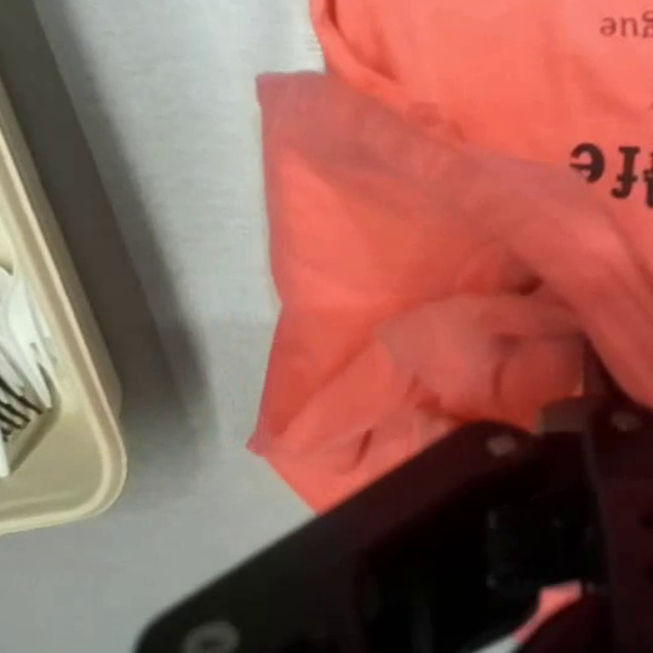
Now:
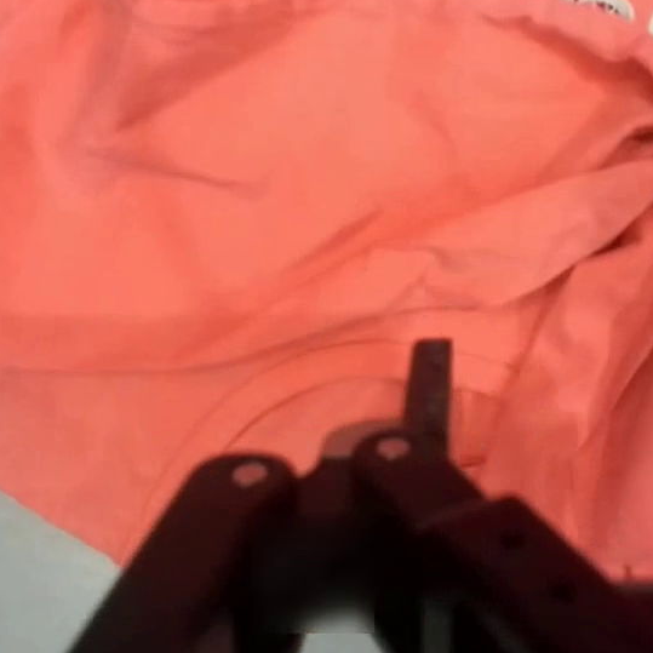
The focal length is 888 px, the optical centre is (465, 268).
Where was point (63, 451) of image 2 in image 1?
hidden
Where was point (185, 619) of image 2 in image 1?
on the gripper
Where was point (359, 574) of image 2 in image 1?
on the gripper
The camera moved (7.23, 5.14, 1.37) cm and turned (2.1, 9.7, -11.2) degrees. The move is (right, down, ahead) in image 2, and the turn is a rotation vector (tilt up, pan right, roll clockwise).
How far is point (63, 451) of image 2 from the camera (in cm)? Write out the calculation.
In image 1: hidden, so can't triangulate
Estimated depth: about 31.4 cm
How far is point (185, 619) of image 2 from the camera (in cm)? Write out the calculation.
In image 1: it moves with the camera, so can't triangulate
Estimated depth: about 8.9 cm
